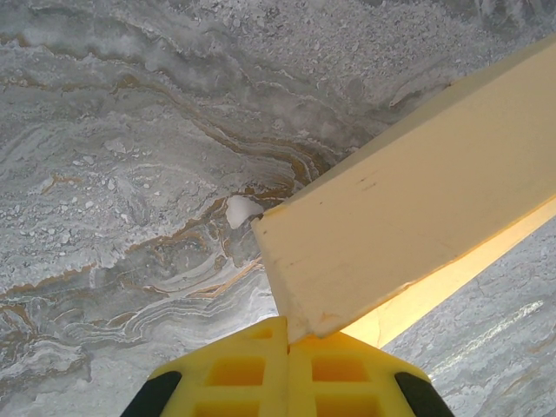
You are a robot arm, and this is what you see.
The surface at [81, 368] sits 0.197 m from the camera.
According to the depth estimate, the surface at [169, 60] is 0.179 m from the camera.
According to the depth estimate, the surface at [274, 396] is 0.056 m from the camera.
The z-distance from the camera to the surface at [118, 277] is 0.193 m.
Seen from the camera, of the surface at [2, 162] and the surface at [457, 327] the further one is the surface at [457, 327].
